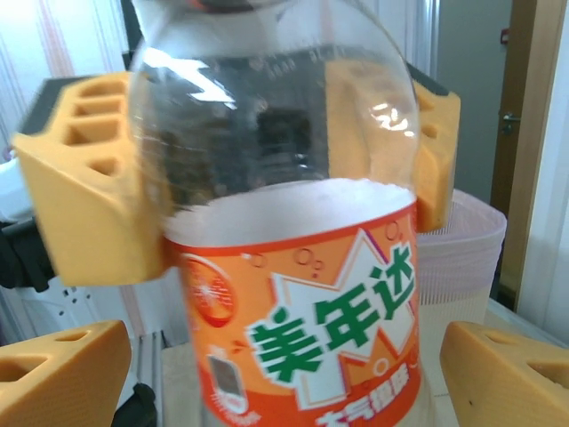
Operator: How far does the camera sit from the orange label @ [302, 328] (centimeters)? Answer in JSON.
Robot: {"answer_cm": 6.9}
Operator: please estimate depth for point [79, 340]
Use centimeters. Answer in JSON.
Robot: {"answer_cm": 7.9}
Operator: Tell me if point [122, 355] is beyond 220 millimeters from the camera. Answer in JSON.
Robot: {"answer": false}
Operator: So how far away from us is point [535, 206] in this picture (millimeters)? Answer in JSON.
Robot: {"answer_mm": 734}
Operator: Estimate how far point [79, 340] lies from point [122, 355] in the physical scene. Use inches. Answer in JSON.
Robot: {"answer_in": 0.6}
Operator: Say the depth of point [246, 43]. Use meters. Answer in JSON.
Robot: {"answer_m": 0.066}
